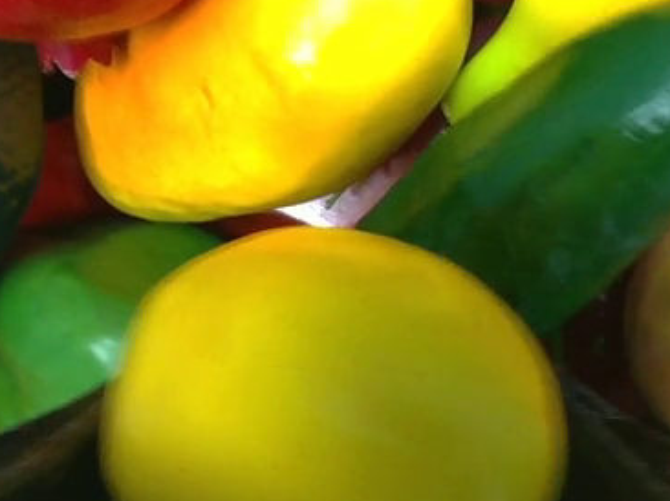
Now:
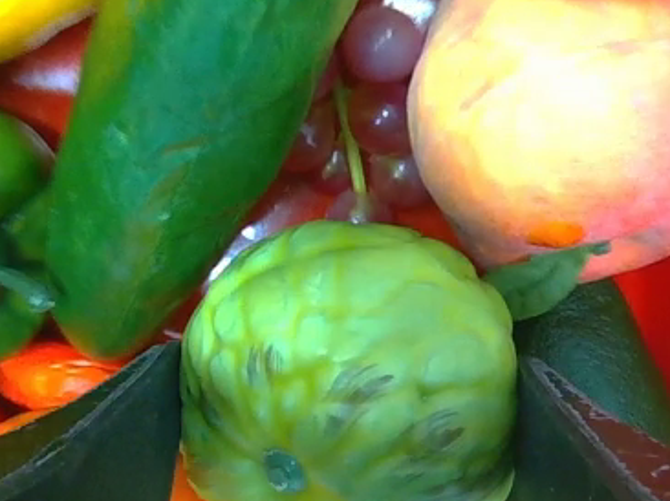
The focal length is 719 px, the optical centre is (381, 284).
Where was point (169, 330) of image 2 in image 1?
hidden
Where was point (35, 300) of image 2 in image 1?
hidden
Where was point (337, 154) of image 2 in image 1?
hidden
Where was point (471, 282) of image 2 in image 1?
out of view
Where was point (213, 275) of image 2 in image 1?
hidden
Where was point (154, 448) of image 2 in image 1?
on the gripper
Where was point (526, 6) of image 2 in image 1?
out of view
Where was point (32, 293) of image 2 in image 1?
hidden
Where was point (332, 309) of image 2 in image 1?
out of view
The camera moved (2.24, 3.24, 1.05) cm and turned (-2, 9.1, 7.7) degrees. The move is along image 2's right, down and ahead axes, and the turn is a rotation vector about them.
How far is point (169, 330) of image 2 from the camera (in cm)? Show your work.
Same point in image 1: hidden, so can't triangulate
Estimated depth ≈ 19.4 cm
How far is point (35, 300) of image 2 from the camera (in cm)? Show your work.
Same point in image 1: hidden, so can't triangulate
Estimated depth ≈ 16.5 cm
